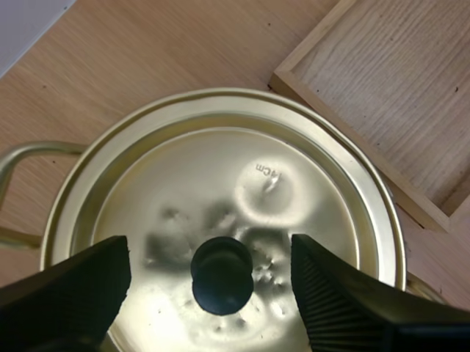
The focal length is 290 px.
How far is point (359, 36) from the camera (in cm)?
20.7
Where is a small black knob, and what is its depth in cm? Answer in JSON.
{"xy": [221, 263], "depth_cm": 10.8}
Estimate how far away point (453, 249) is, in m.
0.212
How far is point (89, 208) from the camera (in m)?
0.138
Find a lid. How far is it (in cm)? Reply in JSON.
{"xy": [240, 164], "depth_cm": 14.1}
